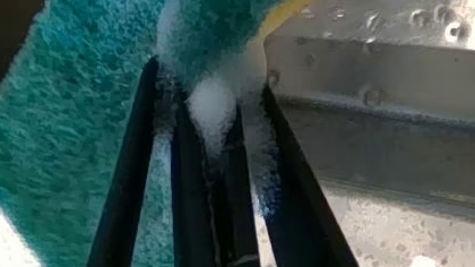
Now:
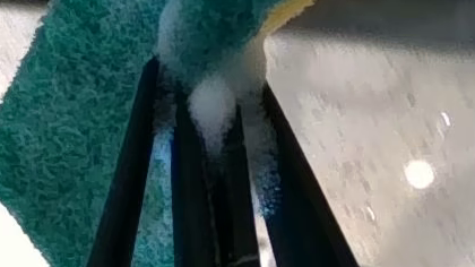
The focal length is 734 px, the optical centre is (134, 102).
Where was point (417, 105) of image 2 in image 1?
out of view
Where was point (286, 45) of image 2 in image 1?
hidden
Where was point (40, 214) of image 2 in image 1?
on the gripper
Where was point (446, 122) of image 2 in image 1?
out of view
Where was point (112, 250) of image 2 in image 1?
on the gripper
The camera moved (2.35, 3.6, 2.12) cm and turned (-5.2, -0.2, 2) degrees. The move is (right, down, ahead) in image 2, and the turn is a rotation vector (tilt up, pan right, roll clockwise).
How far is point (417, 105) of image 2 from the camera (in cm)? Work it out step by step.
In image 1: out of view, so can't triangulate
Depth ≈ 30.0 cm
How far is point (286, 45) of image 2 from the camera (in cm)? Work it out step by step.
In image 1: hidden, so can't triangulate
Depth ≈ 33.2 cm
